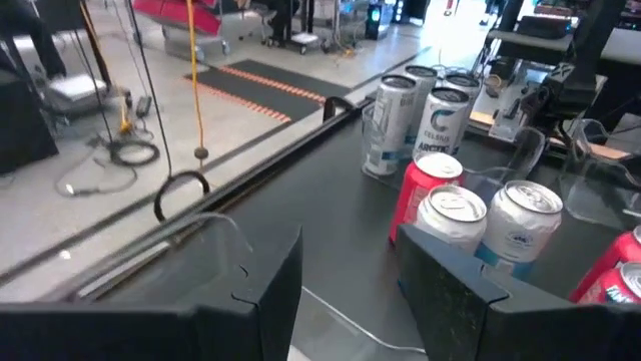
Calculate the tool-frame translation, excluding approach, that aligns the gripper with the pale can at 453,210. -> In the end effector's frame, pointing the fingers straight at the pale can at 453,210 calls for a shift of 11.0 centimeters to the right and 7.0 centimeters down.
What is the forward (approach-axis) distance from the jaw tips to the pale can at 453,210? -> 17.8 centimeters forward.
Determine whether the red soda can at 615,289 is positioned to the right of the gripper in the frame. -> yes
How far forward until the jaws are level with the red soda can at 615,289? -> Around 11.0 centimeters to go.
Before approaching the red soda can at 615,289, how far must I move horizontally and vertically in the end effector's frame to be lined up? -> It's 21.6 centimeters to the right and 10.6 centimeters down in the gripper's frame.
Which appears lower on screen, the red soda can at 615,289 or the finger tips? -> The red soda can at 615,289 is lower in the photo.
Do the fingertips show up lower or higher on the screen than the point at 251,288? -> The fingertips are higher in the picture.
